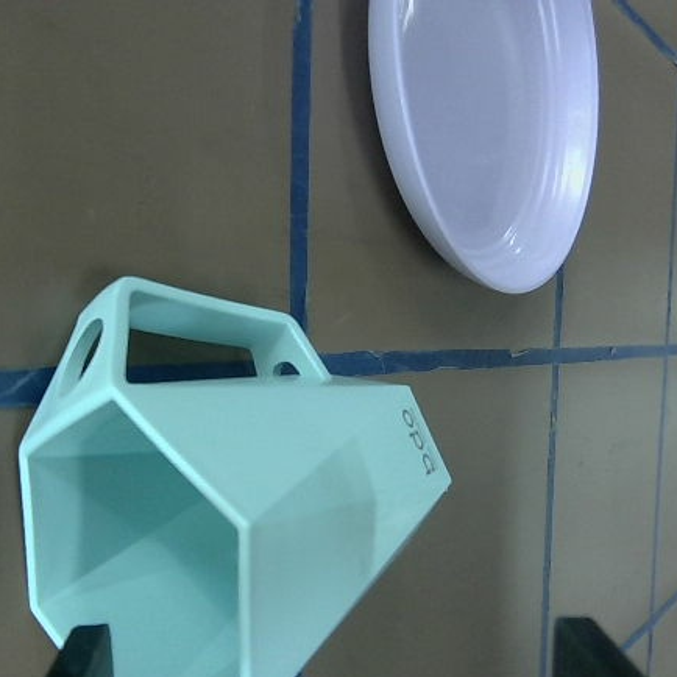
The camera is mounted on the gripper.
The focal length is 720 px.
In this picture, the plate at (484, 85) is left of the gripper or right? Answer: right
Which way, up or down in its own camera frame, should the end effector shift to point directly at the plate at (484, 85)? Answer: up
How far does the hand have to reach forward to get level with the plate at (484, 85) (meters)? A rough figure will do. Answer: 0.21
